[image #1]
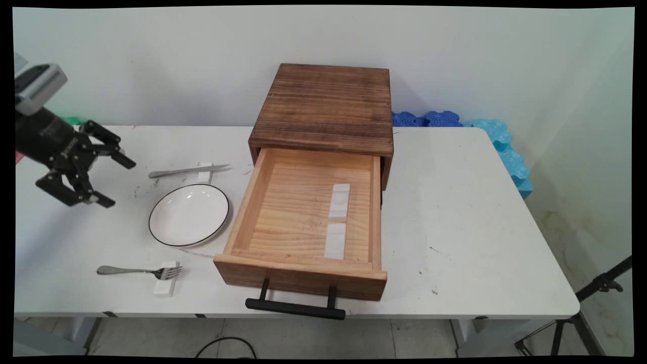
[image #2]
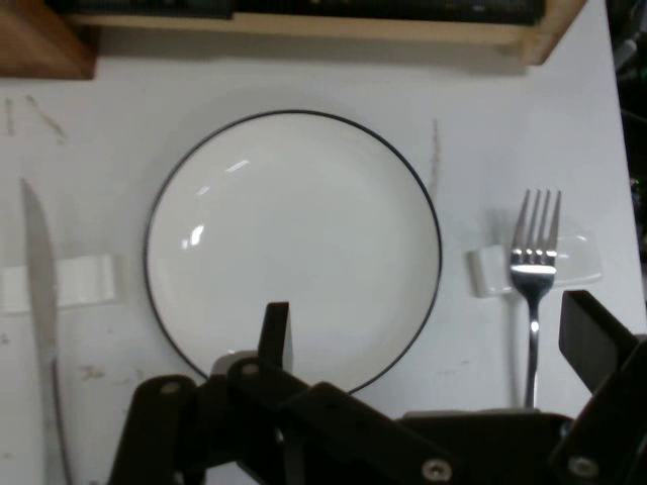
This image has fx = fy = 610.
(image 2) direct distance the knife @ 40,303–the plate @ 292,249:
0.164 m
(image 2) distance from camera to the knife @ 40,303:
0.394 m
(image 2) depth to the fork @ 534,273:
0.388 m
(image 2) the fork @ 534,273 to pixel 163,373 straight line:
0.244 m
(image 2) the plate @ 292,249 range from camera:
0.403 m
